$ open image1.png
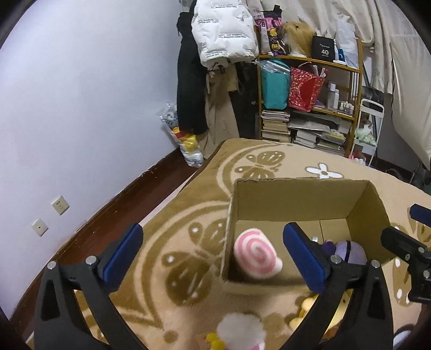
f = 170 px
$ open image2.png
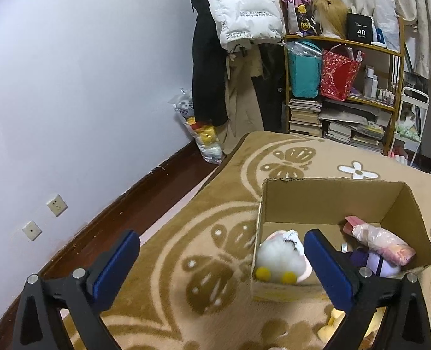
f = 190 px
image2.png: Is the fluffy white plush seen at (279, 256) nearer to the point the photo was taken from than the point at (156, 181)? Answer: yep
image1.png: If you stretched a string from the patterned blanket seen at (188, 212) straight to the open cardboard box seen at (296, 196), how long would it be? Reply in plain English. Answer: The open cardboard box seen at (296, 196) lies at a distance from the patterned blanket seen at (188, 212) of about 8.8 in.
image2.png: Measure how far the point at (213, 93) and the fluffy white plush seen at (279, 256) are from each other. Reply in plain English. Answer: A straight line from the point at (213, 93) to the fluffy white plush seen at (279, 256) would be 37.3 in long.
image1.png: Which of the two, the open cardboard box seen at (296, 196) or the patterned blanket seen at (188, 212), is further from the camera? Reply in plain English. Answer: From the camera's viewpoint, the farther of the open cardboard box seen at (296, 196) and the patterned blanket seen at (188, 212) is the patterned blanket.
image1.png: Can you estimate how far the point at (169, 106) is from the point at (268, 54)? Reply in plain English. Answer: Measured in 3D, the distance from the point at (268, 54) to the point at (169, 106) is 29.3 in.
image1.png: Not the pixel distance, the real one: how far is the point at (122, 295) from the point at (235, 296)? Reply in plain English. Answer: Measured in 3D, the distance from the point at (122, 295) to the point at (235, 296) is 7.7 in.
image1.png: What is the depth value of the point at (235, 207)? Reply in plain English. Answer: Seen from the camera, the point at (235, 207) lies at a depth of 9.2 in.
